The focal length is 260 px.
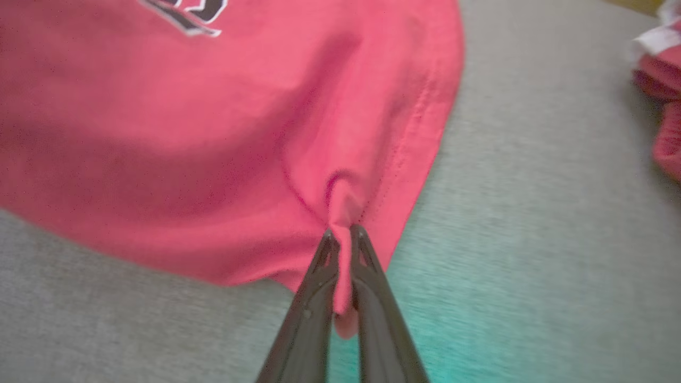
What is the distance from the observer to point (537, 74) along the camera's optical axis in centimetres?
14.9

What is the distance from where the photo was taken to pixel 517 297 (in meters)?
0.104

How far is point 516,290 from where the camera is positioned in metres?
0.105

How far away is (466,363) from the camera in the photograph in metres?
0.096

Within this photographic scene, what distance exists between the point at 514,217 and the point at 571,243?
0.028m

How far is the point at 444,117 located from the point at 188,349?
0.151 m

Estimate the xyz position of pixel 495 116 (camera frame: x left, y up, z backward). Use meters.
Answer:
(-0.081, 0.050, -0.134)

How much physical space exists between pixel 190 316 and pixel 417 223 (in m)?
0.097

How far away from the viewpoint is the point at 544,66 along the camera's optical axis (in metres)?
0.152

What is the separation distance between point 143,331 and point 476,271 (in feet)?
0.433

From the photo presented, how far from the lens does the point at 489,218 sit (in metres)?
0.115

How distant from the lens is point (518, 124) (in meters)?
0.134

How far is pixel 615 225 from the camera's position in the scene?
11.7cm

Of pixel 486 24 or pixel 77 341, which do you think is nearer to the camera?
pixel 77 341

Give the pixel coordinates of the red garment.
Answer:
(213, 133)

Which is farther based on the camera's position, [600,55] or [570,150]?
[600,55]

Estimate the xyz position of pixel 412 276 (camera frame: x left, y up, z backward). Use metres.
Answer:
(-0.029, -0.025, -0.105)
